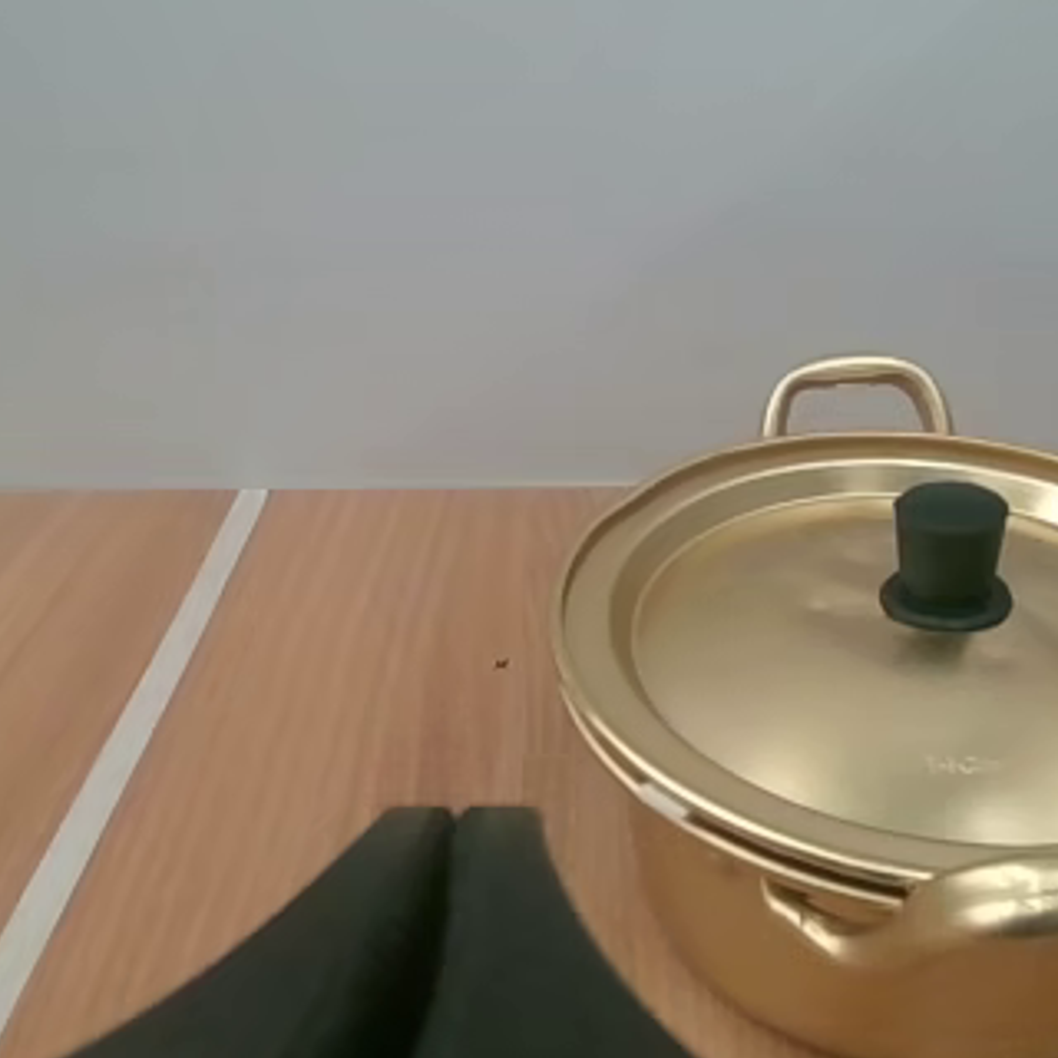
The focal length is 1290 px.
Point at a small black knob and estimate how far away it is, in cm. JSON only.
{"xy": [953, 524], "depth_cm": 26.3}
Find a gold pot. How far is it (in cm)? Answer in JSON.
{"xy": [967, 722], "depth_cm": 24.6}
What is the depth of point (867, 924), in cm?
22.5
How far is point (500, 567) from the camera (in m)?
0.445
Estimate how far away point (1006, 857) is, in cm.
21.4
